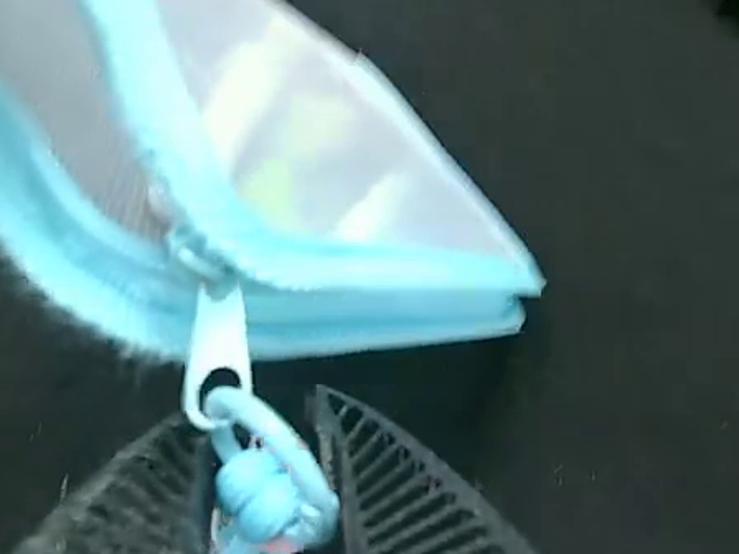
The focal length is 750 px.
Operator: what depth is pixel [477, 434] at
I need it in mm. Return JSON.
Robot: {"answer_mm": 269}
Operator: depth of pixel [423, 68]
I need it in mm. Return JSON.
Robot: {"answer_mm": 344}
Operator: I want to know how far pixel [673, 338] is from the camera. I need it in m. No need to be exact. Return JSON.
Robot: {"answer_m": 0.31}
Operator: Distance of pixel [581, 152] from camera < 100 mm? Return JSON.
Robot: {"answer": false}
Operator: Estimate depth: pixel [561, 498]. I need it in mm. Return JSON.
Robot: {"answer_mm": 267}
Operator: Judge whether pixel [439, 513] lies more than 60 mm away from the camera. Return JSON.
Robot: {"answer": true}
